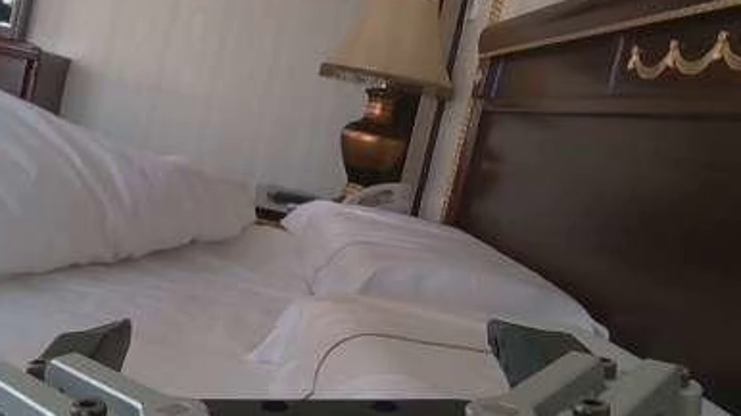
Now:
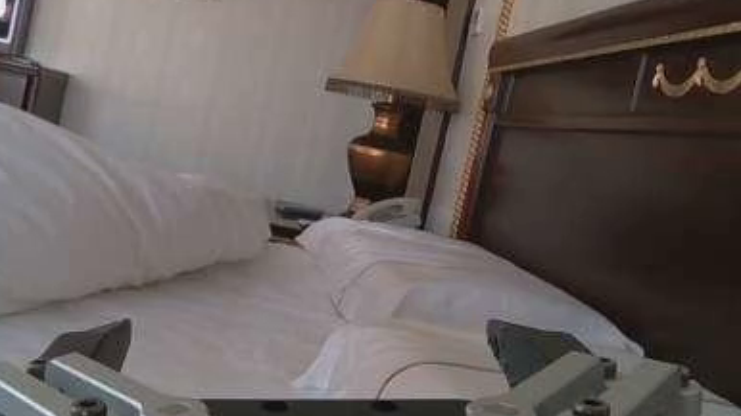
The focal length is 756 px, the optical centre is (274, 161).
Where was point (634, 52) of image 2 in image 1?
[612, 35]
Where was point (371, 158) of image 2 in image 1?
[364, 143]
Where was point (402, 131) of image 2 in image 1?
[396, 117]
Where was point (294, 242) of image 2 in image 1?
[279, 225]
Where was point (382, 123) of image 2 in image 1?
[376, 109]
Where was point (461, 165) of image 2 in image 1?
[453, 152]
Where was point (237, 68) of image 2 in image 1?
[237, 54]
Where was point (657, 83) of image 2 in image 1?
[632, 65]
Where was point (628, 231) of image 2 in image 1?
[602, 214]
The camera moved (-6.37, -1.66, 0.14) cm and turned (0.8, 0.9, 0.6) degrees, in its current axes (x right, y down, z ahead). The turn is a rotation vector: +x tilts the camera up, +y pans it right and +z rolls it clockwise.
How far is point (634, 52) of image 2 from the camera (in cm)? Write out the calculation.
In image 1: (612, 35)
Lens distortion: small
Without the rotation = (612, 35) rotated by (-0.8, -0.9, -0.6) degrees = (596, 43)
Shift in x = 596 - 634 = -38 px
Pixels from centre = 596 - 274 = 322 px
Depth = (focal length · move right - pixels from centre · move ahead) / shift = (756 · (-6.37) - 322 · 0.14) / (-38) = (-4815.72 - 45.08) / (-38) = -4860.8 / (-38) = 127.9 cm
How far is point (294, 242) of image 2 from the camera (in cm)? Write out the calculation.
In image 1: (279, 225)
Lens distortion: small
Without the rotation = (279, 225) rotated by (-0.8, -0.9, -0.6) degrees = (268, 236)
Shift in x = 268 - 294 = -26 px
Pixels from centre = 268 - 274 = -6 px
Depth = (focal length · move right - pixels from centre · move ahead) / shift = (756 · (-6.37) - (-6) · 0.14) / (-26) = (-4815.72 - (-0.84)) / (-26) = -4814.88 / (-26) = 185.2 cm
